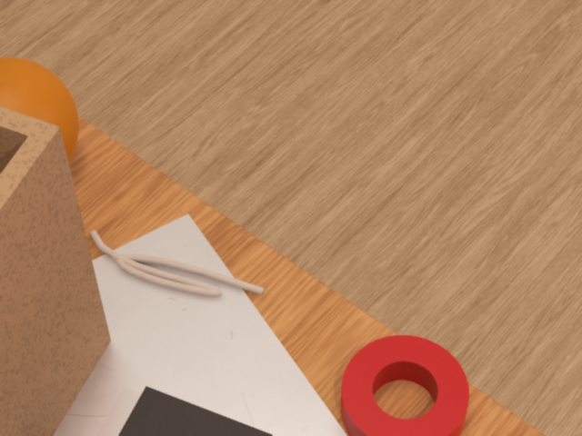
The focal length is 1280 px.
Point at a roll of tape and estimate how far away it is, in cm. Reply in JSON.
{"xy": [404, 366], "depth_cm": 63.7}
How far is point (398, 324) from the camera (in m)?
1.688
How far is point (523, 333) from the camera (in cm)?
167.8
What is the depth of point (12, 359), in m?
0.557
